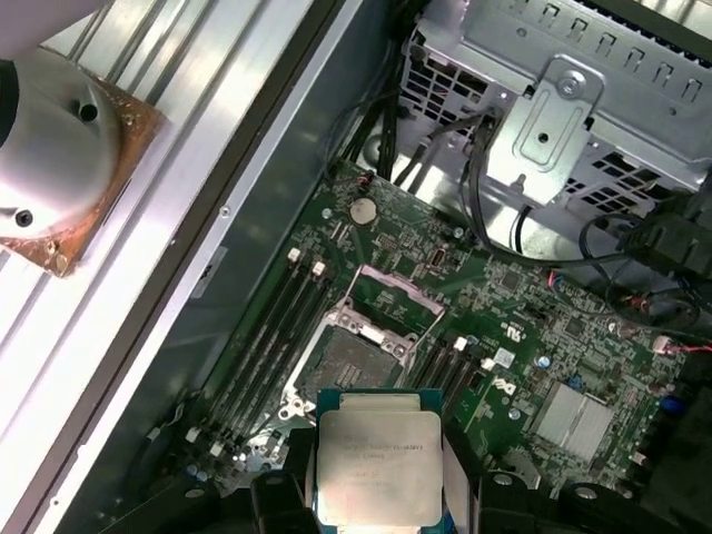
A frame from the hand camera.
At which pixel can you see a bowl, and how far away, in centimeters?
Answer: No bowl in view, so I can't say.
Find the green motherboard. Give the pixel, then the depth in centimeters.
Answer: (534, 335), 33 cm
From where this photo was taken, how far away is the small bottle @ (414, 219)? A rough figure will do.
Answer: I can't spot any small bottle.
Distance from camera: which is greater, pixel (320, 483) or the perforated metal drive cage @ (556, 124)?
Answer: The perforated metal drive cage @ (556, 124), by depth.
